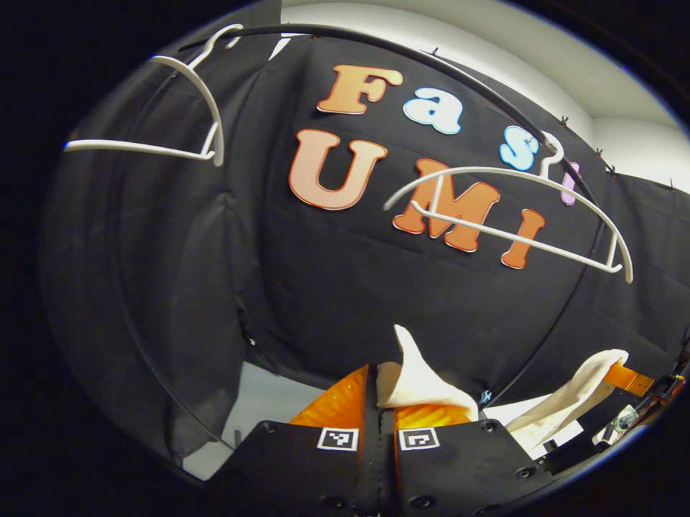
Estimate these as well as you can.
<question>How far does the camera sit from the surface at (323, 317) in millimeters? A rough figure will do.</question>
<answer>953</answer>
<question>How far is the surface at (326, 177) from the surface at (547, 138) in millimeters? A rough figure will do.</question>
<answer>661</answer>
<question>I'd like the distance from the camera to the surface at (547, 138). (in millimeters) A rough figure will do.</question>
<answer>177</answer>
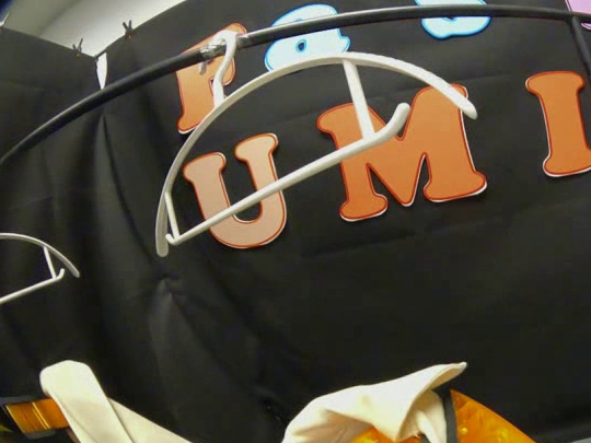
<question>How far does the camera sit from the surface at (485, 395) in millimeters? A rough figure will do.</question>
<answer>841</answer>
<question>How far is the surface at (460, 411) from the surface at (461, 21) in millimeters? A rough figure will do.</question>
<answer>909</answer>
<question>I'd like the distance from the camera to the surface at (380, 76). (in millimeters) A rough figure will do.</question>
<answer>774</answer>
